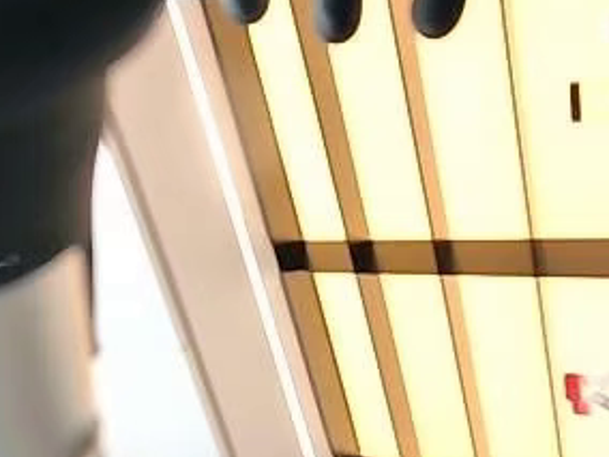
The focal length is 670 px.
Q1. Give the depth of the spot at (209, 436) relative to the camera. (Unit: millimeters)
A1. About 1071 mm

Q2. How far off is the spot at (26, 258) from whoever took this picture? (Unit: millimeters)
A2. About 68 mm

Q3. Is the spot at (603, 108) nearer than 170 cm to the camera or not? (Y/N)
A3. Y

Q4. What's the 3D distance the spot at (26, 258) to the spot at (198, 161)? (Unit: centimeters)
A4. About 97.8 cm

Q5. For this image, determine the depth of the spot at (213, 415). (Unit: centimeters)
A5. About 105.9 cm

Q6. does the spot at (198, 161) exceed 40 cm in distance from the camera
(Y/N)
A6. Y

